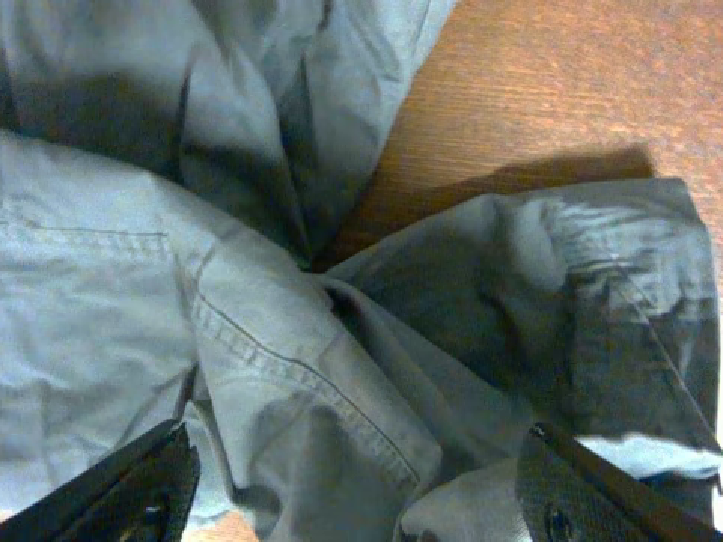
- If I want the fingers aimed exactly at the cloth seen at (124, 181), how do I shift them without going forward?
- It needs 9 cm to the left and 3 cm up.
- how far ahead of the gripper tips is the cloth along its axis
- Something like 11 cm.
